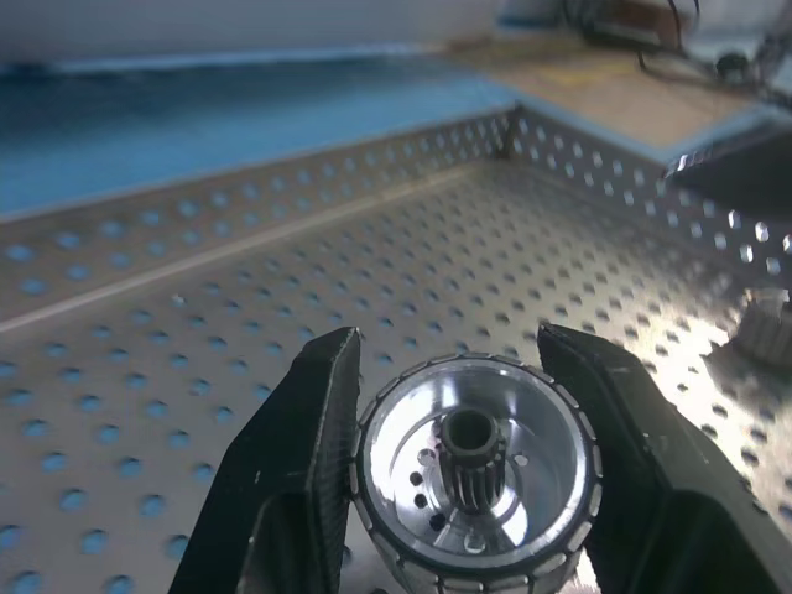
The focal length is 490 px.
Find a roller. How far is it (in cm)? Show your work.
Pixel: (470, 477)
Edge pixels: (352, 473), (600, 473)
Size in the image = 600 - 352 = 248 px
True size ~ 3.7 cm
Distance = focal length * true size / size in the image = 490 * 3.7 / 248 = 7.3 cm
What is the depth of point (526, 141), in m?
0.353
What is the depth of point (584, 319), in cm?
22.8
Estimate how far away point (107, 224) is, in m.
0.187
